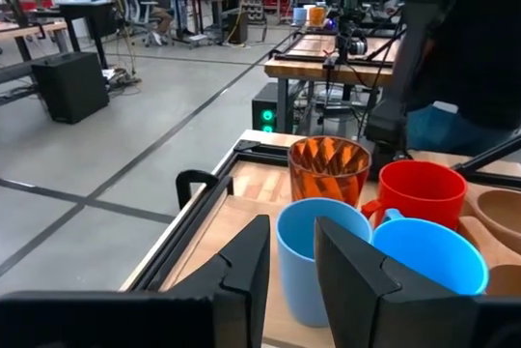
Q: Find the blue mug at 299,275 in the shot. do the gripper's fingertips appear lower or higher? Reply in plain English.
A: The gripper's fingertips are higher in the shot.
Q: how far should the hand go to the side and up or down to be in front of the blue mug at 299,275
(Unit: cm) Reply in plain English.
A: It needs 1.4 cm to the right and 10.1 cm down.
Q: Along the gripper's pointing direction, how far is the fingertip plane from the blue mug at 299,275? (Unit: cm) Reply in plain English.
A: 10.9 cm or so.
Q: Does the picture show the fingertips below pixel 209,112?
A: Yes.
